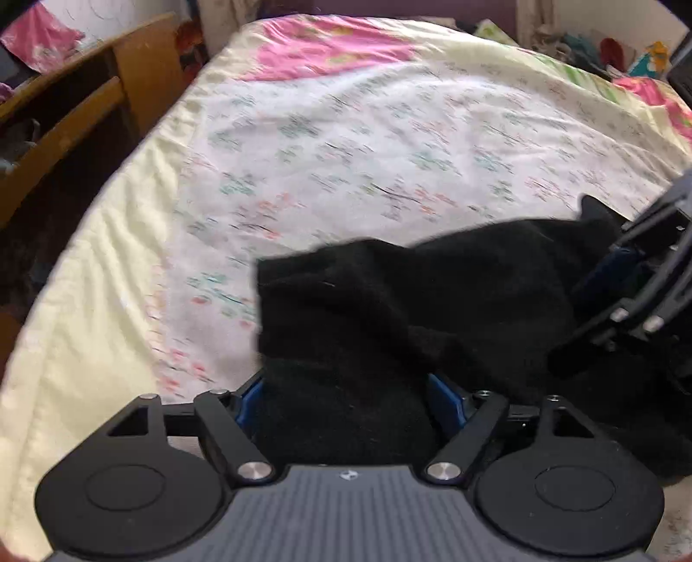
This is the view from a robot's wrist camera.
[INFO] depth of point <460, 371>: 14.9 centimeters.
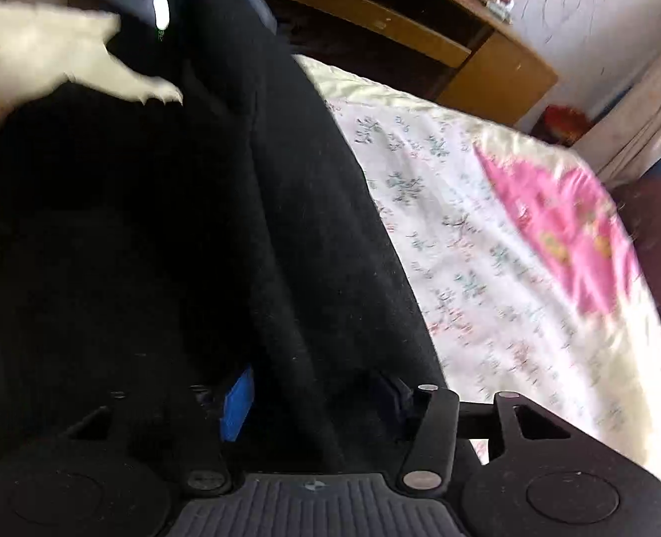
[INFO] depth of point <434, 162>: 43.3 centimeters.
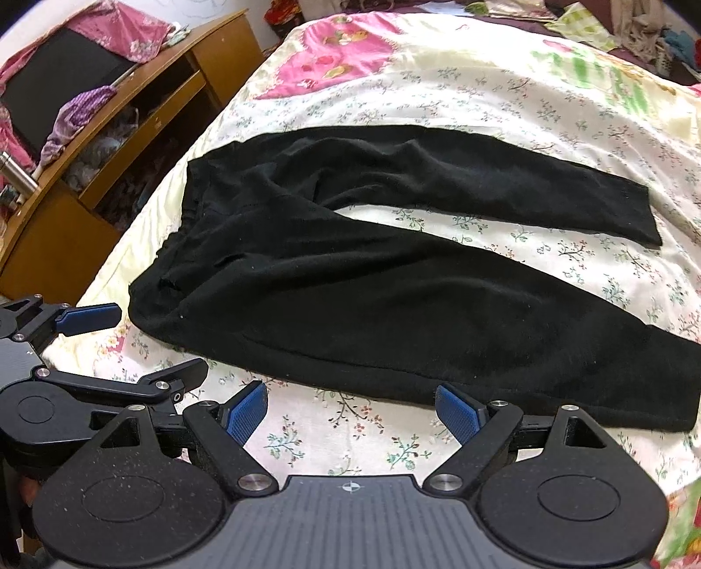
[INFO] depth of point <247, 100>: 62.7 centimeters.
